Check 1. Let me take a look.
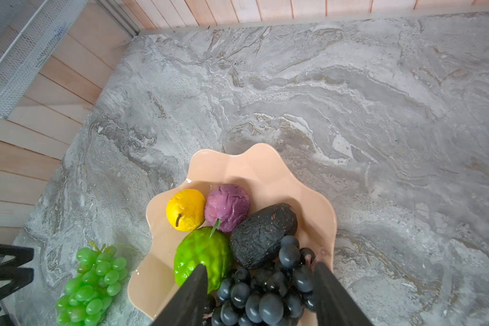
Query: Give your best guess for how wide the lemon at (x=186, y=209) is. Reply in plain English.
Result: A grasp on the lemon at (x=186, y=209) requires a jaw opening of about 4.4 cm.
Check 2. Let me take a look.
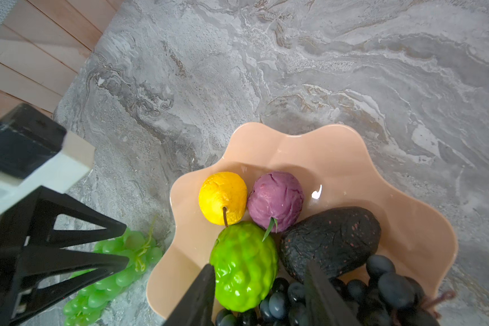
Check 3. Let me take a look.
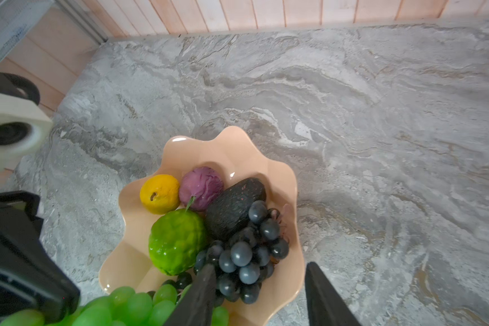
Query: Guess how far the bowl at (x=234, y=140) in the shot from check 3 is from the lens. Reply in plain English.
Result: The bowl at (x=234, y=140) in the shot from check 3 lies at roughly 25.7 cm from the camera.
